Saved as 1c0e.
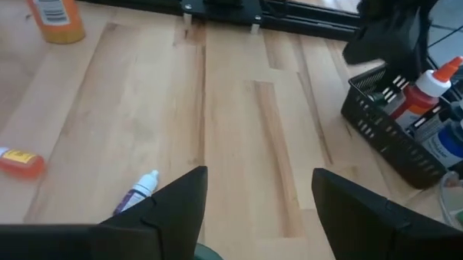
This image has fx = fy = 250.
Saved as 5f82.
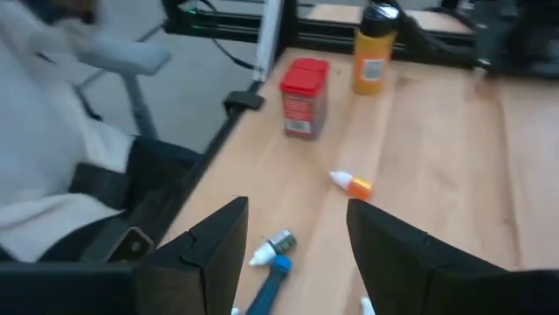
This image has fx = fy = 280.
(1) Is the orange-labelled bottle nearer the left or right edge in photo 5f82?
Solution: right
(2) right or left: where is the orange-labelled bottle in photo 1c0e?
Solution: left
